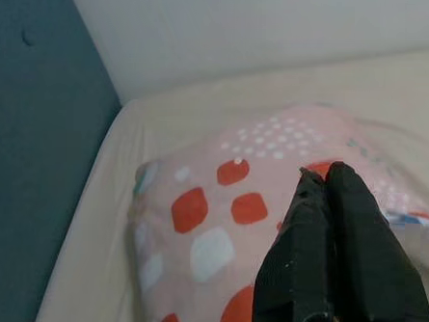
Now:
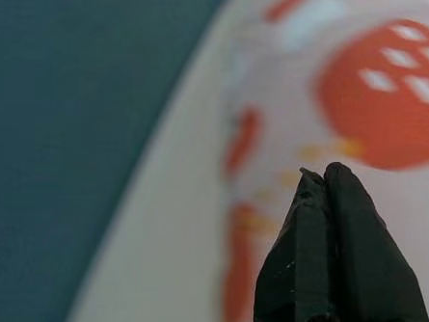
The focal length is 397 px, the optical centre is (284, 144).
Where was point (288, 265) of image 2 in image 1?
on the gripper
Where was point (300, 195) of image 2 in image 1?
on the gripper
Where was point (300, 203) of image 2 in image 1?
on the gripper
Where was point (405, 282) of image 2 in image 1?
on the gripper
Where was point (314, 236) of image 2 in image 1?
on the gripper
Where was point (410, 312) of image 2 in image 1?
on the gripper
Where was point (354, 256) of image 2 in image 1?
on the gripper
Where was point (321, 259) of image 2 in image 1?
on the gripper
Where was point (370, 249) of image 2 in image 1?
on the gripper
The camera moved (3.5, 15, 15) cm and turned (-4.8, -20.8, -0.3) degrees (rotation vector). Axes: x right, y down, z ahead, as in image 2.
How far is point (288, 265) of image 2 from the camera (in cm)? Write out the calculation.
In image 1: it moves with the camera, so can't triangulate
Estimated depth ≈ 6.6 cm
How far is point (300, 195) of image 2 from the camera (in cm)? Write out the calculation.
In image 1: it moves with the camera, so can't triangulate
Estimated depth ≈ 8.4 cm
